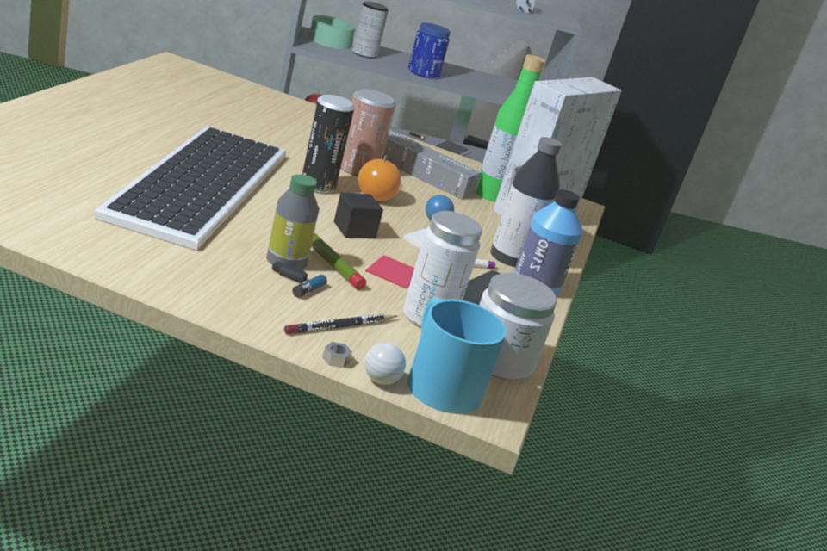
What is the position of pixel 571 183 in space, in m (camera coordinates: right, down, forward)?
(0.251, -0.146, 1.451)

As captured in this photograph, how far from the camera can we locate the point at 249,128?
147.3 cm

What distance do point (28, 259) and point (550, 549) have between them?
1196 millimetres

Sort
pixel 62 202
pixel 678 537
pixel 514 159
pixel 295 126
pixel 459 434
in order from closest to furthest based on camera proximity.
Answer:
pixel 459 434
pixel 62 202
pixel 514 159
pixel 295 126
pixel 678 537

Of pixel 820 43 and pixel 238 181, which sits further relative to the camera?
pixel 820 43

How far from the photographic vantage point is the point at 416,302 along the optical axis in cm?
104.8

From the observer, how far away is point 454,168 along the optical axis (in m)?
1.438

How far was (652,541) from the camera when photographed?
1.892 m

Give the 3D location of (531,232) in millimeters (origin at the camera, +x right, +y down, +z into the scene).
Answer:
(153, -56, 1191)

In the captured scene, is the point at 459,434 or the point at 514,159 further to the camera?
the point at 514,159

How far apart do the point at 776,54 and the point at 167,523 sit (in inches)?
112.15

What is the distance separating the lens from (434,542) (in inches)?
68.12

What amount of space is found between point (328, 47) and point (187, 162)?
1.039 meters

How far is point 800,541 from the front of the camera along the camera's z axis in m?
2.021

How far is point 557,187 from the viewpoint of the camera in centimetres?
122.6

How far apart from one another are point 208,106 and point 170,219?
1.516 feet

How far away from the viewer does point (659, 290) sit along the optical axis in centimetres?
300.9
